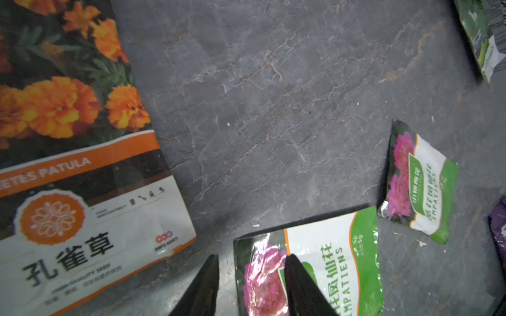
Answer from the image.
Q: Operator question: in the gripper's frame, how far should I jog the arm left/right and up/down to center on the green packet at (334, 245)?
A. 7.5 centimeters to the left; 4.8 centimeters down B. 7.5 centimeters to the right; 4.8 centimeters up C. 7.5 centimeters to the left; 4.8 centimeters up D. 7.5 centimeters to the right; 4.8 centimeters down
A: D.
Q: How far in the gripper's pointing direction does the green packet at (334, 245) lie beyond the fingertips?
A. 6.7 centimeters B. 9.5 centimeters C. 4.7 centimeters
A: C.
